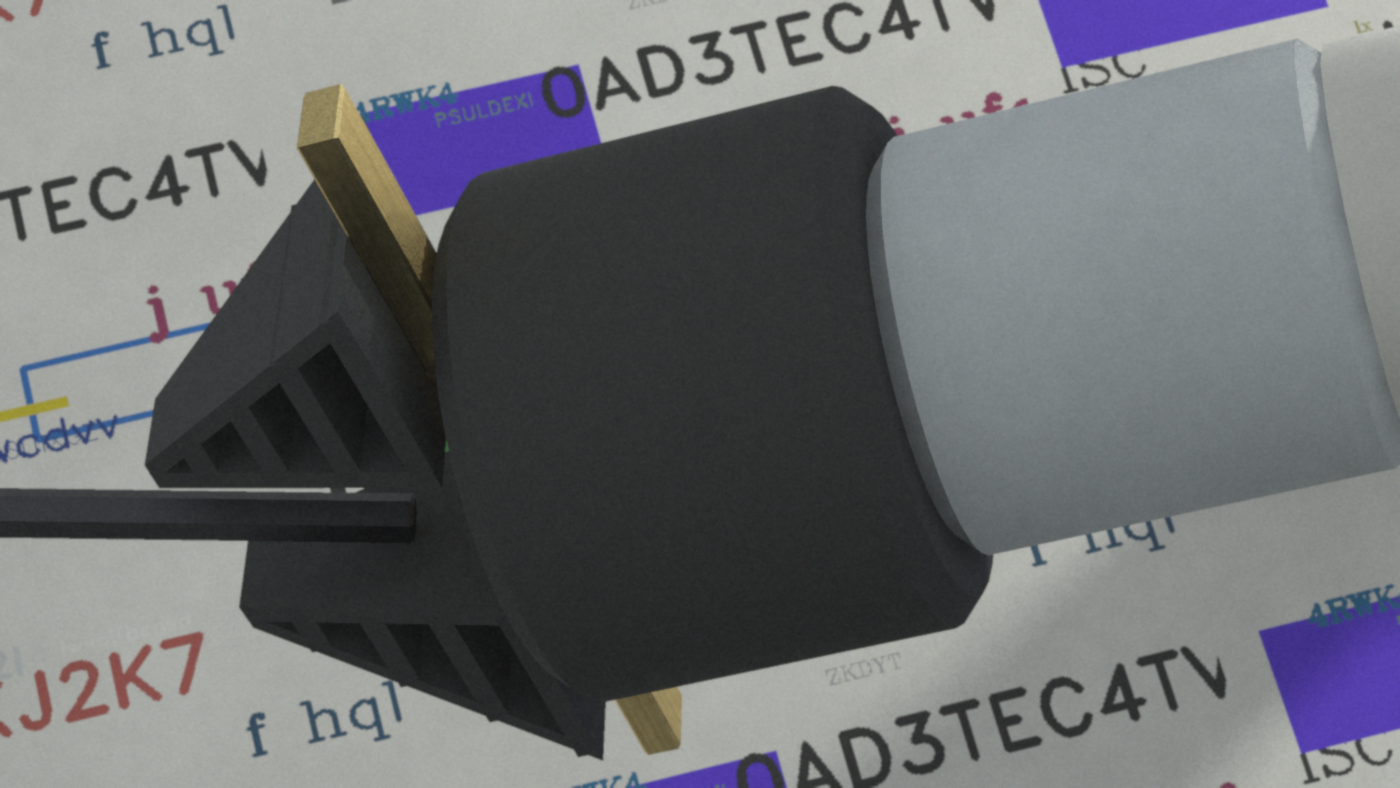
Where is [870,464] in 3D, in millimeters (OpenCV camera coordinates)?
(22, 9, 492)

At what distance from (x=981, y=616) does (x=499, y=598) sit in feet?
1.491

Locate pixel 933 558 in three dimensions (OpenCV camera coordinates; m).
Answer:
(0.031, 0.022, 0.504)

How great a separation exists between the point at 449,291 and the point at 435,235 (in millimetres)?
492

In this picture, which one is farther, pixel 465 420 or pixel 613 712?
pixel 613 712

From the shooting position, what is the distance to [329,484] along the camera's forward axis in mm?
527

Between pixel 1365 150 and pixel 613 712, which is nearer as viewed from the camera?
pixel 1365 150

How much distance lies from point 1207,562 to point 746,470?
1.588 ft

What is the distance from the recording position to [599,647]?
0.514 meters

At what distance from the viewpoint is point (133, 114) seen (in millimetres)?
1014

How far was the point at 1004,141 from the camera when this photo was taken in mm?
505

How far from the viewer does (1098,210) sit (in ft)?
1.614

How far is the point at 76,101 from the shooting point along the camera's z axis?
1015mm

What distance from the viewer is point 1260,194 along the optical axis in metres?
0.486

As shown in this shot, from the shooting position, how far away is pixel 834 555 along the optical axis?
1.639 ft

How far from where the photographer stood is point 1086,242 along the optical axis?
491 mm

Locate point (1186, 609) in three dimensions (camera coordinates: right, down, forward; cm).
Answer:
(12.3, 5.4, 95.7)

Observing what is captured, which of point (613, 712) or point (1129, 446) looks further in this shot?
point (613, 712)

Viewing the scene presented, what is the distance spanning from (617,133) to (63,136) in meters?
0.148

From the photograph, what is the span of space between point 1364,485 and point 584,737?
45.3cm

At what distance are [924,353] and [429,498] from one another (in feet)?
0.317
